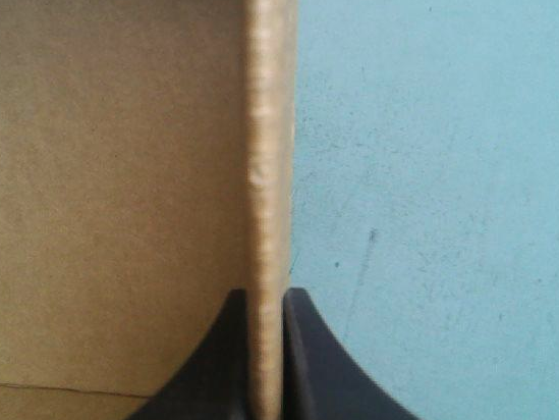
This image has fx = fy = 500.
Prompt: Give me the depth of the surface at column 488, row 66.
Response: Around 44.2 centimetres.

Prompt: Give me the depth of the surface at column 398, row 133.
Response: Around 42.3 centimetres.

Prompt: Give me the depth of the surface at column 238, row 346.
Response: Around 9.2 centimetres.

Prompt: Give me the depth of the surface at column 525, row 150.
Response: Around 42.8 centimetres.

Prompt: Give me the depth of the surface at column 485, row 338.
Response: Around 39.1 centimetres.

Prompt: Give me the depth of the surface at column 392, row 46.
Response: Around 44.0 centimetres.

